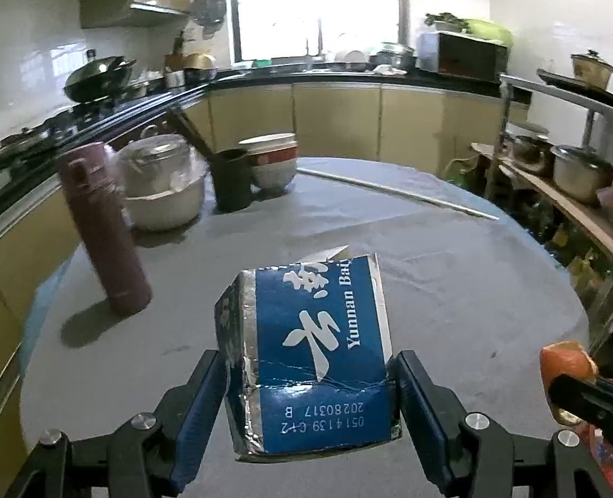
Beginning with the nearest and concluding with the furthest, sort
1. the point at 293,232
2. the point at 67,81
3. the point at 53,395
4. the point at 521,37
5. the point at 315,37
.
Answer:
the point at 53,395 → the point at 293,232 → the point at 67,81 → the point at 521,37 → the point at 315,37

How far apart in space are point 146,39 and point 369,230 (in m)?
2.17

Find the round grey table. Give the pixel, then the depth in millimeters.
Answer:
[442,290], 418 millimeters

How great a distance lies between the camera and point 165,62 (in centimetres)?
173.4

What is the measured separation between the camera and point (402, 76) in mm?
1482

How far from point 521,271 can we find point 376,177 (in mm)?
401

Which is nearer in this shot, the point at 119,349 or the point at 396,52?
the point at 119,349

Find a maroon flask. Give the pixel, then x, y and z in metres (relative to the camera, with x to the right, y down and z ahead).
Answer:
(111,234), at (-0.228, -0.021, 0.343)

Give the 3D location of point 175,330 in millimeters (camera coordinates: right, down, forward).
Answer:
(-159, 97, 374)

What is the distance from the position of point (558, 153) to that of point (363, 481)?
981 mm

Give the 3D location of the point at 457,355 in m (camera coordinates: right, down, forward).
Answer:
(0.167, 0.115, 0.327)

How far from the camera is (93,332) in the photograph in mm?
366

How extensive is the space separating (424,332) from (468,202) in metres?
0.40

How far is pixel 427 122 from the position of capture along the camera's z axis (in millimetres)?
1550

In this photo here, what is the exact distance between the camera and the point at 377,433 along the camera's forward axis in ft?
0.31

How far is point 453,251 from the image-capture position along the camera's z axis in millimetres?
491

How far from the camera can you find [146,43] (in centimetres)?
174.1

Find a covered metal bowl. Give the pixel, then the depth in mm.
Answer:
[163, 187], 521 mm

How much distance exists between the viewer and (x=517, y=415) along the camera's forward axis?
25.3 centimetres

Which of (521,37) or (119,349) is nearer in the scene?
(119,349)
